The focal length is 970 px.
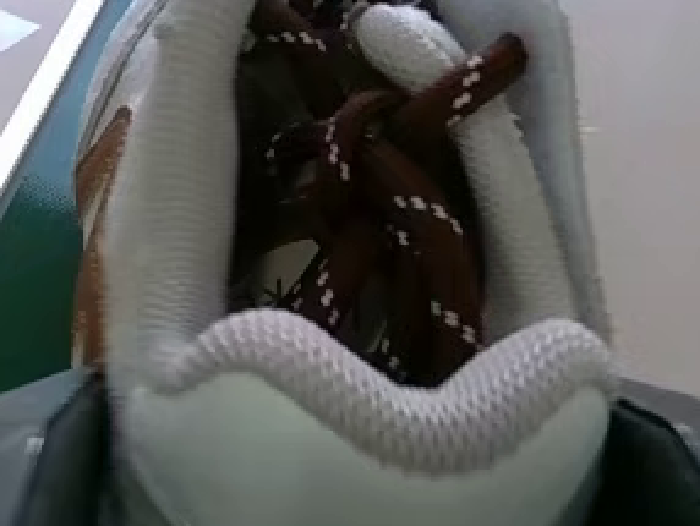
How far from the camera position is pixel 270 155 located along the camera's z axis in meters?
0.108

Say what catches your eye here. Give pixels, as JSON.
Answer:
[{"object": "white shoe", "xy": [326, 329]}]

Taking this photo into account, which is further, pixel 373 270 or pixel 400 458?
pixel 373 270

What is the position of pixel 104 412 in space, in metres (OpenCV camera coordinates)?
(-0.023, 0.014, 0.087)

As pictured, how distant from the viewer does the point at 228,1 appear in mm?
101

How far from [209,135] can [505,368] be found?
36 mm

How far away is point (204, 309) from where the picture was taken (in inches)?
3.35

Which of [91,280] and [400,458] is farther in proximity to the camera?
[91,280]

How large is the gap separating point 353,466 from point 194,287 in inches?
0.92

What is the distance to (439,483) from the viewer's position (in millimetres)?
74

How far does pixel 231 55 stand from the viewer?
0.329 ft

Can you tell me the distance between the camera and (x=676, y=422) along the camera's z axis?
8.2cm

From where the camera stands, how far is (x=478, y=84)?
10.4 cm

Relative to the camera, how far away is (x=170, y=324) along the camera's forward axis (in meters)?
0.084

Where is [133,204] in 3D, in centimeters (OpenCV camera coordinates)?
(-2.1, -0.6, 9.2)

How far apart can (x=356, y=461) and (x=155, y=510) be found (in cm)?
2.0

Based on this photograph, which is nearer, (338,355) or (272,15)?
(338,355)
